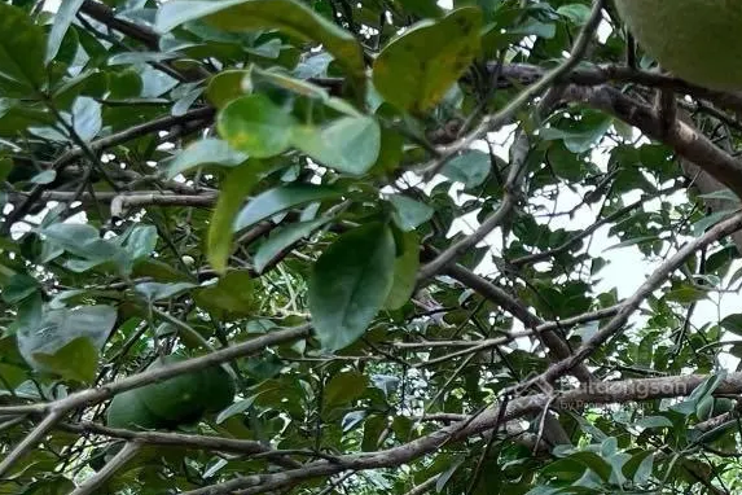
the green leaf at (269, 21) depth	759mm
